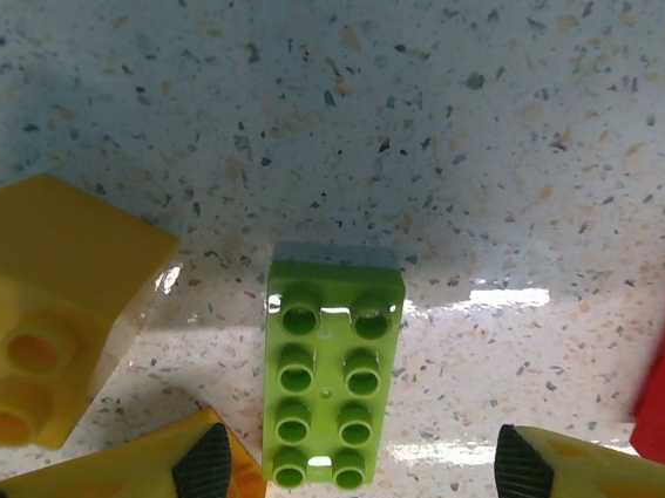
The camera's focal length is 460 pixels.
The estimated width of the green lego is three centimetres.
